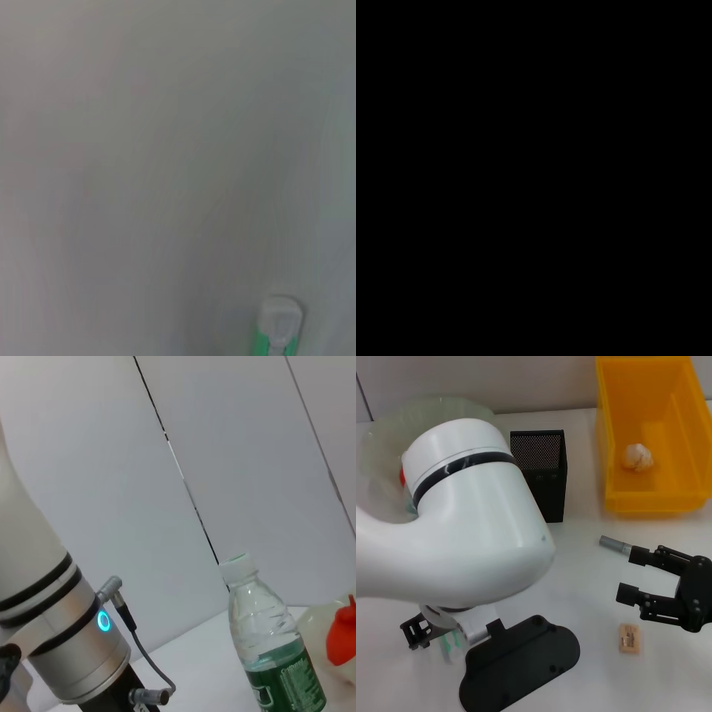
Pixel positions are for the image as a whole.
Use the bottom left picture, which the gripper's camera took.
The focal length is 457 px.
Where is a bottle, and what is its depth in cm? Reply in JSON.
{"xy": [269, 647], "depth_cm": 39.6}
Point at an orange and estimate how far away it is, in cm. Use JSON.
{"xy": [352, 632], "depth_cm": 48.3}
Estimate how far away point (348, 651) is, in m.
0.474
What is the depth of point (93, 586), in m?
0.900
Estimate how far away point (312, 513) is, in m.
0.709
